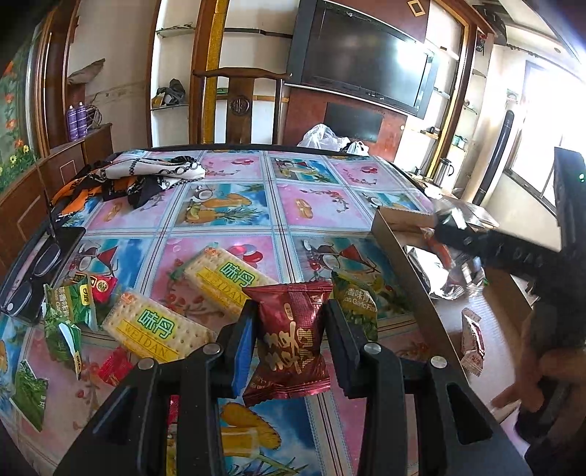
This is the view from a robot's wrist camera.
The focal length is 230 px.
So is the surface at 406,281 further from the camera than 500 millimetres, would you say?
no
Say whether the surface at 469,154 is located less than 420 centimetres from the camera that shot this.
yes
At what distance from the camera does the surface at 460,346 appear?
Maybe 17.0 centimetres.
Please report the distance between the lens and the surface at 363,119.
That's 149.5 centimetres.
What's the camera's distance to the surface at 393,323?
Somewhere near 19.7 centimetres.
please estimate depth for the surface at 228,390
6.3 centimetres.
